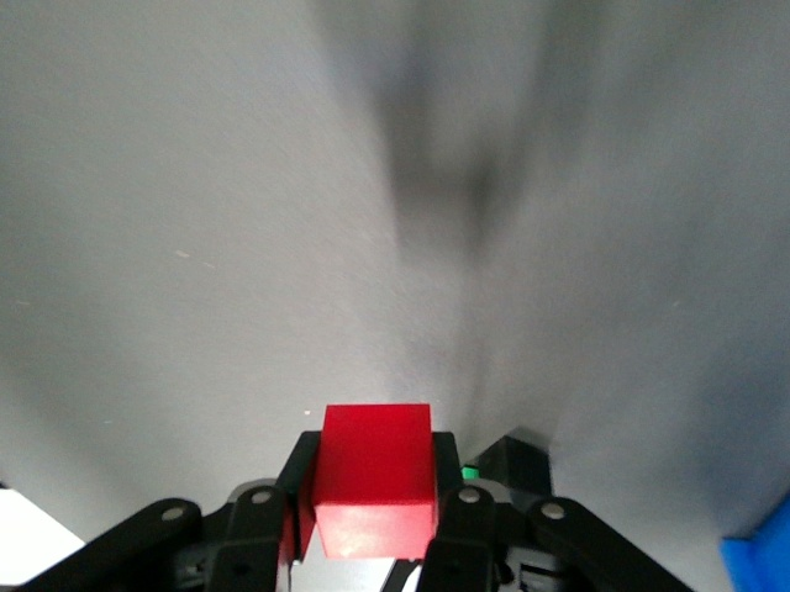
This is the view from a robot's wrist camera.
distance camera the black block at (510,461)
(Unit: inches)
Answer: Around 11.1 in.
